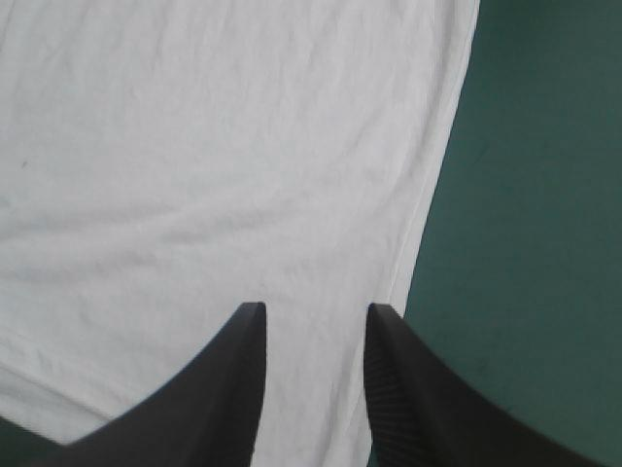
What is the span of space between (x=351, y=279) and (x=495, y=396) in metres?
0.099

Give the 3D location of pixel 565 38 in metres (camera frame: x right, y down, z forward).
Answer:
(0.169, -0.114, 0.321)

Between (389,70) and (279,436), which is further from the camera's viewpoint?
(389,70)

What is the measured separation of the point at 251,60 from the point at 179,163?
9.5 centimetres

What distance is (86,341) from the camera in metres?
0.313

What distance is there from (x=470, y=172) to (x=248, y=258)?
15.1 cm

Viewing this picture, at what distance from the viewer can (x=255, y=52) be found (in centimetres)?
36.5

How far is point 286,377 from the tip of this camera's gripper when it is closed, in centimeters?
17.2

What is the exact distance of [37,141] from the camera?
37.5 centimetres

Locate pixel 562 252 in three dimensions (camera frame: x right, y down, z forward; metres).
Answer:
(0.144, 0.024, 0.276)

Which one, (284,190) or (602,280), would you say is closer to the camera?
(602,280)

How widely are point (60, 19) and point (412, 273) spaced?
364 millimetres

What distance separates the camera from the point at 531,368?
0.259m

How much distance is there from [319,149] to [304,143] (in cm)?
1.2

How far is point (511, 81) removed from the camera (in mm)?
318

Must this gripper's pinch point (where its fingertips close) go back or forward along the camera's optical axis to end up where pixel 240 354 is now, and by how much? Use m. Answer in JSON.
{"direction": "back", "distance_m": 0.032}

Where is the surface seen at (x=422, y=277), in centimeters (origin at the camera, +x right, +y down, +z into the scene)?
(6.7, 4.0, 28.6)

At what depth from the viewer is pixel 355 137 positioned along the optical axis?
12.69 inches

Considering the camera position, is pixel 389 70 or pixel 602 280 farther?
pixel 389 70

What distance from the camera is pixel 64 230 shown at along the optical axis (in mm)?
344

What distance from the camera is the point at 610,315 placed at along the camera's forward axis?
10.25 inches

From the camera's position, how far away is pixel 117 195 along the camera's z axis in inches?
13.60

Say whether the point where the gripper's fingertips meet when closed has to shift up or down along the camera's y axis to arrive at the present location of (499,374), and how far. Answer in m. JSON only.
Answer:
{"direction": "down", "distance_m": 0.056}

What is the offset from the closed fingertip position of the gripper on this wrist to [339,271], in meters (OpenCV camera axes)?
(0.017, 0.005, 0.171)

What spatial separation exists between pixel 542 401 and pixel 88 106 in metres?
0.367
